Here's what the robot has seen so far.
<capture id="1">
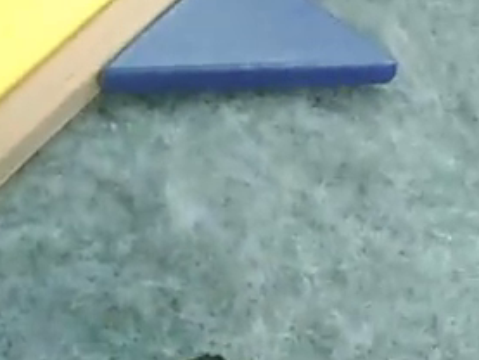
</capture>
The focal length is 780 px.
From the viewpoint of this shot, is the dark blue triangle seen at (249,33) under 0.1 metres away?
no

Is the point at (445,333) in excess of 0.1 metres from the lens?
yes

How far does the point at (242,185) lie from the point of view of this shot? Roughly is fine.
I'd estimate 0.17 metres.

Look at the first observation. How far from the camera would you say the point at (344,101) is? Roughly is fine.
Approximately 0.18 metres.

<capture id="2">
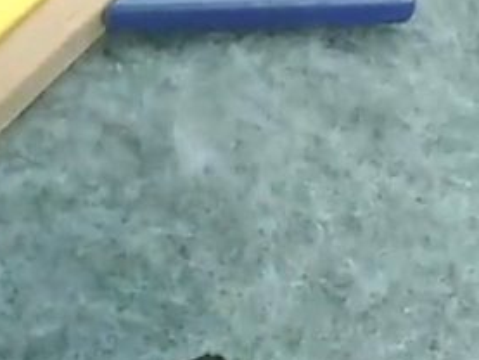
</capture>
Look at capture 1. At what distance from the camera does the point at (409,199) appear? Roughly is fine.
Around 0.17 metres.

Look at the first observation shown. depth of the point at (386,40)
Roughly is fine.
Close to 0.19 metres.

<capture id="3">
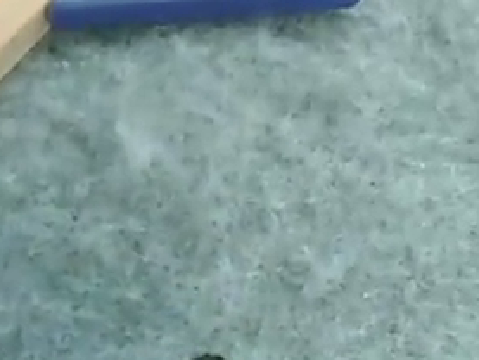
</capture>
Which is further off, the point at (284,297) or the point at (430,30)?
My answer is the point at (430,30).

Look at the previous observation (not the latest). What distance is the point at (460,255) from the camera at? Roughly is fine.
Close to 0.16 metres.

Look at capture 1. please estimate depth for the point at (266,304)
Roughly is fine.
Close to 0.16 metres.

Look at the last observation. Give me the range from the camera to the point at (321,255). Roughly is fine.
I'd estimate 0.16 metres.

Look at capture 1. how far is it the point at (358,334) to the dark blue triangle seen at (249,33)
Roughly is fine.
Roughly 0.07 metres.

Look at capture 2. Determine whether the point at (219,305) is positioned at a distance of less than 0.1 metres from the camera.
no

